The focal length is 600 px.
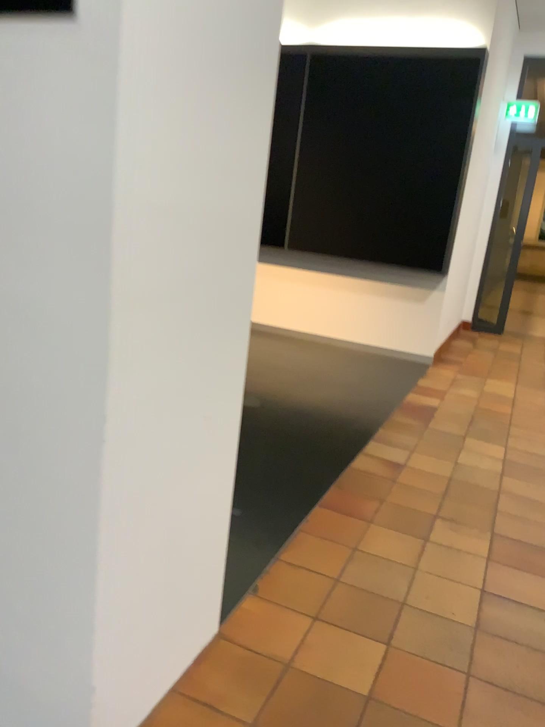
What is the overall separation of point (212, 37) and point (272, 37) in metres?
0.25

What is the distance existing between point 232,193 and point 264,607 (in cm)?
135

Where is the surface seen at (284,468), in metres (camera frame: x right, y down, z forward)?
(0.06, 0.58, 3.08)

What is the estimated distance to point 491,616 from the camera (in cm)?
210

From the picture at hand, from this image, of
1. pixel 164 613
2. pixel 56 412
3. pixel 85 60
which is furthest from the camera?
pixel 164 613

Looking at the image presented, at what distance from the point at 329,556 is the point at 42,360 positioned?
1561 millimetres

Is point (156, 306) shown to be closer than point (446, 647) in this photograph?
Yes

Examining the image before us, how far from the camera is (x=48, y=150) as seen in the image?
105 cm

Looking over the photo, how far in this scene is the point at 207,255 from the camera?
140 cm

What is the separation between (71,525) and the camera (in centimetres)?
122

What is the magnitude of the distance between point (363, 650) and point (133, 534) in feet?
3.09

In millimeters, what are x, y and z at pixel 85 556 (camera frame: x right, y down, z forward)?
(-375, 405, 1216)

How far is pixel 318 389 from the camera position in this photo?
4.33 m

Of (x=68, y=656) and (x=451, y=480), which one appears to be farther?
(x=451, y=480)

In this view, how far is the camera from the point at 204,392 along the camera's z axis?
1.52m

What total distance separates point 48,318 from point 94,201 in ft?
0.78

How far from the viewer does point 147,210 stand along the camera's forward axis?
1145mm

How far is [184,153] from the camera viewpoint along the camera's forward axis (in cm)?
122

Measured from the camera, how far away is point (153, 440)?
132cm

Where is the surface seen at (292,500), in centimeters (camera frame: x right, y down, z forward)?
(10, 66, 277)

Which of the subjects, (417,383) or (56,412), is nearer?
(56,412)

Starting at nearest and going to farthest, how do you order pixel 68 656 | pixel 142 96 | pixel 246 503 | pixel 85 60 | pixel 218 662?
pixel 85 60, pixel 142 96, pixel 68 656, pixel 218 662, pixel 246 503

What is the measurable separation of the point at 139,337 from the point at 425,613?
1.49 metres
